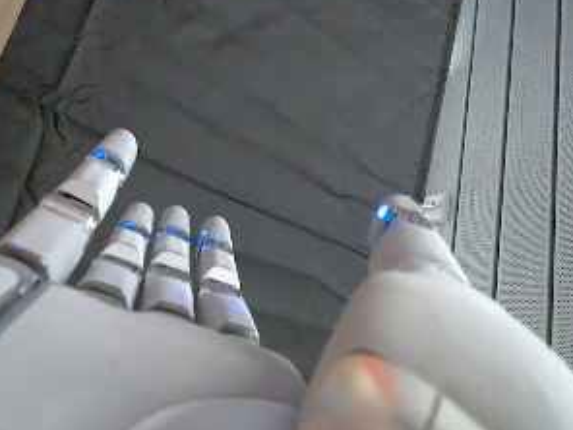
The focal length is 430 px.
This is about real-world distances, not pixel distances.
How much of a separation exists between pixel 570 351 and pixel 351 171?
949 mm

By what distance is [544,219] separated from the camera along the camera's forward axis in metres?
1.572

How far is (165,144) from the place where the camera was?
2.351 feet

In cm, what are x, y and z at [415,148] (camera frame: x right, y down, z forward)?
(29.4, -14.5, 102.7)

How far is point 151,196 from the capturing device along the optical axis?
692 mm

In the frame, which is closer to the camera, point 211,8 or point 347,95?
point 211,8

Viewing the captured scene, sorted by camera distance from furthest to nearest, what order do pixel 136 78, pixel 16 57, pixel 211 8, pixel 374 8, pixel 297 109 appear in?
pixel 374 8 > pixel 297 109 > pixel 211 8 > pixel 136 78 > pixel 16 57

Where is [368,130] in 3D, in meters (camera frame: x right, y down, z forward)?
(0.177, -0.173, 0.963)

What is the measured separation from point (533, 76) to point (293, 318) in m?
1.519

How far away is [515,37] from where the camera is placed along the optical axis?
191.6cm

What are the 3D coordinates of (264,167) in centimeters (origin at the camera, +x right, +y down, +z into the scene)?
(-4.7, -8.5, 82.7)

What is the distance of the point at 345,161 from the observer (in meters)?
0.927

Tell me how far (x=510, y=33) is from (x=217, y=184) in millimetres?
1742

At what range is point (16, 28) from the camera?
58.7 centimetres

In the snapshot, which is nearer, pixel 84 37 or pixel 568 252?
pixel 84 37

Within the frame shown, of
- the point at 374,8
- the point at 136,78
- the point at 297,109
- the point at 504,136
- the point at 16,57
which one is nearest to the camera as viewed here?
the point at 16,57

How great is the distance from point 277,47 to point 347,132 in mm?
222

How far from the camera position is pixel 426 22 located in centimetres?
106.0

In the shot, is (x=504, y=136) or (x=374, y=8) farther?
(x=504, y=136)

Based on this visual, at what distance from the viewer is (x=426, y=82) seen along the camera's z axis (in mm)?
1055

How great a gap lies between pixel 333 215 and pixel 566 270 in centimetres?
97.5

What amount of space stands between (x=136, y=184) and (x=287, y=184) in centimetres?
29.9

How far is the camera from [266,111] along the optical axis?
32.93 inches
